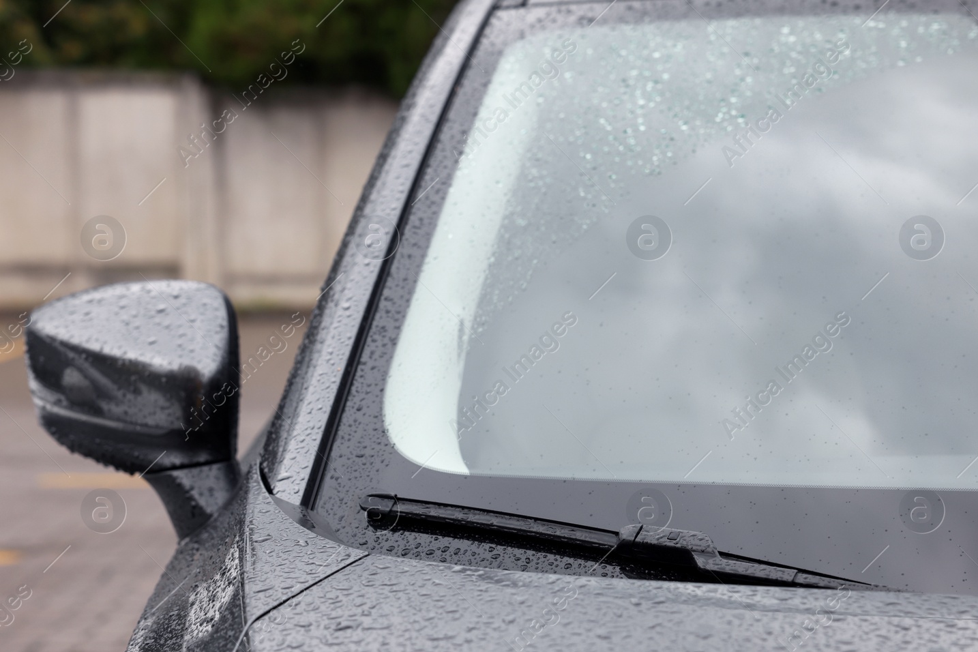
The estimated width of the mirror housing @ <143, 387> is 0.8 feet.
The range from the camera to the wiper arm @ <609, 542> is 5.0 feet.
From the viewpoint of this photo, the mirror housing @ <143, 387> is 5.9 feet away.
